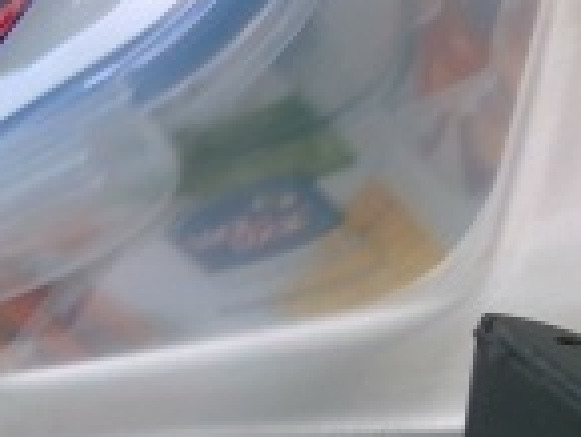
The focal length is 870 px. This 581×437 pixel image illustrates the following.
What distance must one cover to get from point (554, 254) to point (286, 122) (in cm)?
4.9

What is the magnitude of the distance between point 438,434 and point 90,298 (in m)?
0.080

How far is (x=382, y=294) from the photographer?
0.508 ft

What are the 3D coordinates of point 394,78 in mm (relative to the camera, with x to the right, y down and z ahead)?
(15, -21, 140)

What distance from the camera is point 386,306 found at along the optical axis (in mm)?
155

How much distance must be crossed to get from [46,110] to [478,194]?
0.072 metres

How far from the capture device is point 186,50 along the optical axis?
118 mm

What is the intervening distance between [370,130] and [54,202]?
0.173ft

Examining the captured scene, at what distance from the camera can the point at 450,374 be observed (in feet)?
0.455

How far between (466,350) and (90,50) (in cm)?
7.4

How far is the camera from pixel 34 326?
0.648 ft

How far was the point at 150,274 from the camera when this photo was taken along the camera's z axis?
164 millimetres

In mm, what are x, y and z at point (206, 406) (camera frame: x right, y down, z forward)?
(-17, 38, 175)

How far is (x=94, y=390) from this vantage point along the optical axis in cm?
20.5

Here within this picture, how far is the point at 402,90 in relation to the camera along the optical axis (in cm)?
14.1

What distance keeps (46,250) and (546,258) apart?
87 millimetres

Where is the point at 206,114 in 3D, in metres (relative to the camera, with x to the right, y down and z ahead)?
(-0.012, -0.015, 0.125)

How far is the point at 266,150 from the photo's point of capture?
133 mm
